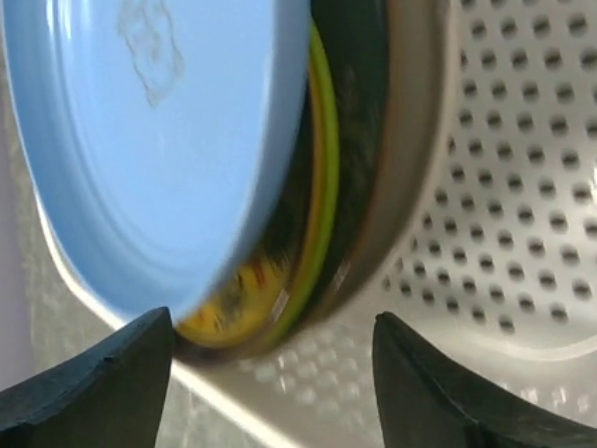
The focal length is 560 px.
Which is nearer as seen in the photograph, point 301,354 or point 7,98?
point 301,354

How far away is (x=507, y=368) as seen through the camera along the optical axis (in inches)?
8.47

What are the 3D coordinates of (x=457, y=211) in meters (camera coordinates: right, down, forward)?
(0.063, -0.005, 0.222)

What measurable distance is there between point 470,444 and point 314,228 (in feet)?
0.33

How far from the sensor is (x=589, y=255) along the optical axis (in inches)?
7.37

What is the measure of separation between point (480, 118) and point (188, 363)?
151mm

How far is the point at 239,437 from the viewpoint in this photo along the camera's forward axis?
36.3 centimetres

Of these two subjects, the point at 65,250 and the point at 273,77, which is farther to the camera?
the point at 65,250

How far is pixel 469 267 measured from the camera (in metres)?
0.22

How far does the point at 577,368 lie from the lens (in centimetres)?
19.5

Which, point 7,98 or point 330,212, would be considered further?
point 7,98

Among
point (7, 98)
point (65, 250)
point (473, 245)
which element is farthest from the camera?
point (7, 98)

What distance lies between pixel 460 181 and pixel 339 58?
0.08 metres

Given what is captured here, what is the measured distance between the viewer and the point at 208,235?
0.19 meters

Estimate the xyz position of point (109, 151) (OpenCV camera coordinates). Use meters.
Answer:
(-0.082, -0.031, 0.241)

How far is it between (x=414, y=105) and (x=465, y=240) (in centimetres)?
8.3

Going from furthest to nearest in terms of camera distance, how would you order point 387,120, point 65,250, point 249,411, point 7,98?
1. point 7,98
2. point 65,250
3. point 249,411
4. point 387,120

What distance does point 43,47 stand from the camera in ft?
0.83

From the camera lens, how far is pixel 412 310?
0.24m

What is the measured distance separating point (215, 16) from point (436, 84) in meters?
0.07

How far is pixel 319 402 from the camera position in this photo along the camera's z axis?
20.0 cm

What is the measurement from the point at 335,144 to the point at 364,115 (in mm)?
13

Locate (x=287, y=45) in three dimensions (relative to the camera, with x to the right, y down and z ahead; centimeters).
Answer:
(-0.3, -4.0, 12.7)
